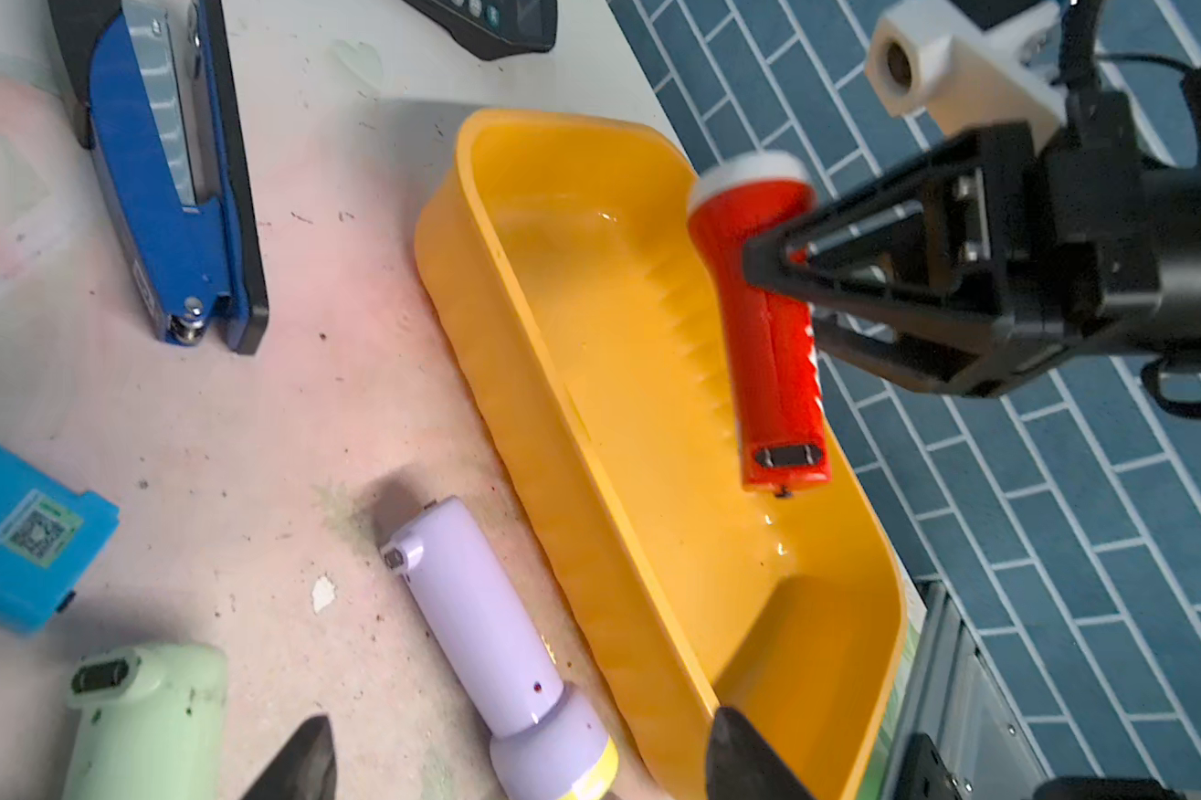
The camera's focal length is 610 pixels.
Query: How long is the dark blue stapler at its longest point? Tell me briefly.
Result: Approximately 132 mm.
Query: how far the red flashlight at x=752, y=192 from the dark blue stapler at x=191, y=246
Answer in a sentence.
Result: I'd say 203 mm.
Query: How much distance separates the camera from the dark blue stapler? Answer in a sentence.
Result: I'd say 223 mm.
